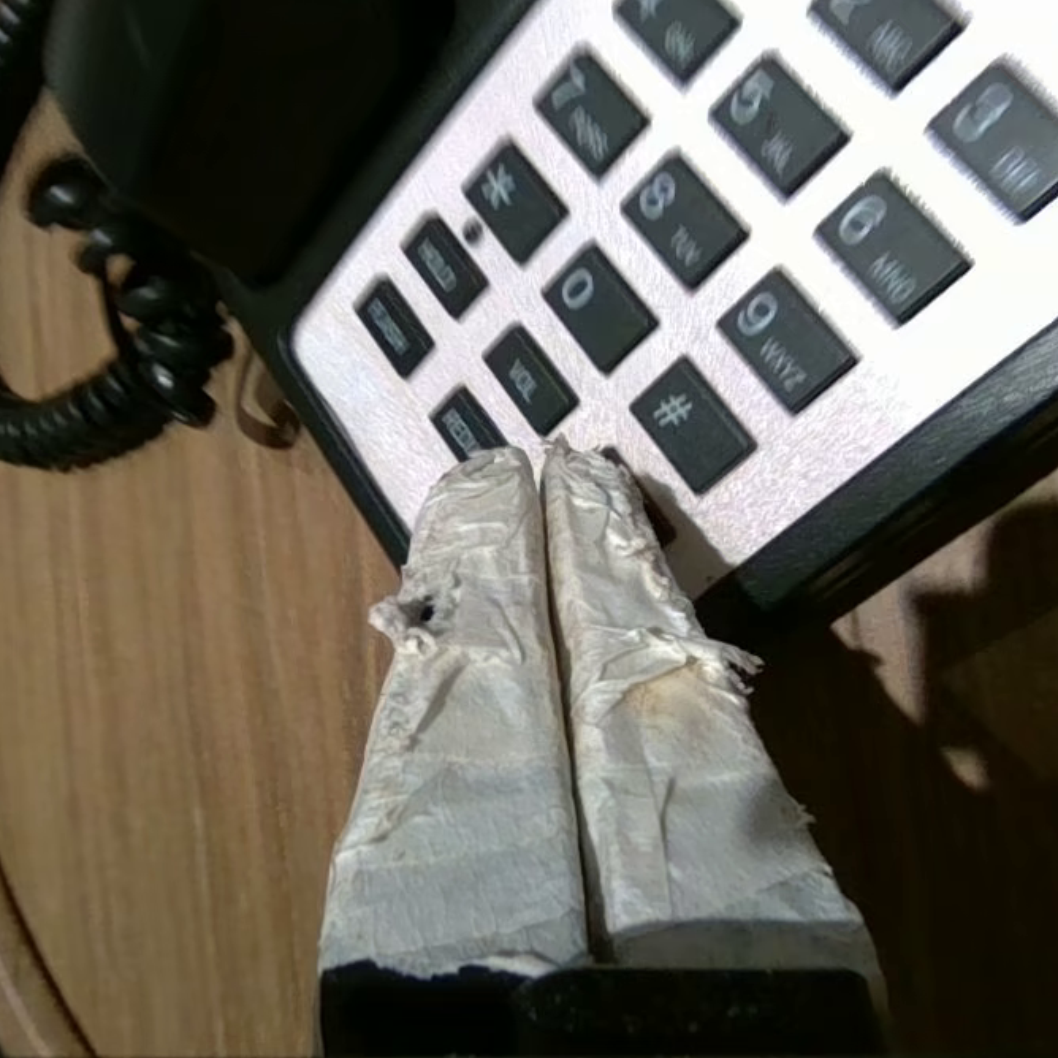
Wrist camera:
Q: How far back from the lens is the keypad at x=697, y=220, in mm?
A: 124 mm
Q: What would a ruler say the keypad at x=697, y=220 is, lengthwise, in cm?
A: 1.5 cm
